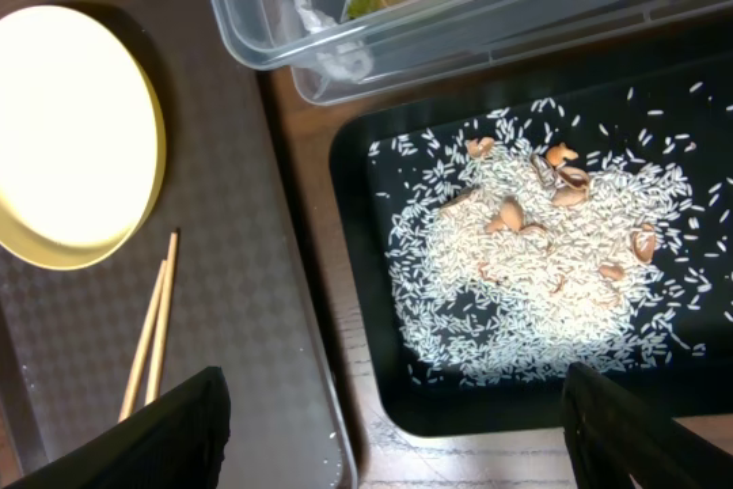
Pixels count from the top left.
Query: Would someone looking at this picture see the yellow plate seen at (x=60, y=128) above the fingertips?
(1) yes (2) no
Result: (1)
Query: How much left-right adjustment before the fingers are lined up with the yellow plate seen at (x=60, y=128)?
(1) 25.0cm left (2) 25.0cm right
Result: (1)
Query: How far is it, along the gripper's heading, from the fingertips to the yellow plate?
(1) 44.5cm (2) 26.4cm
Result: (2)
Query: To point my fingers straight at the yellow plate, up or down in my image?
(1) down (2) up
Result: (2)
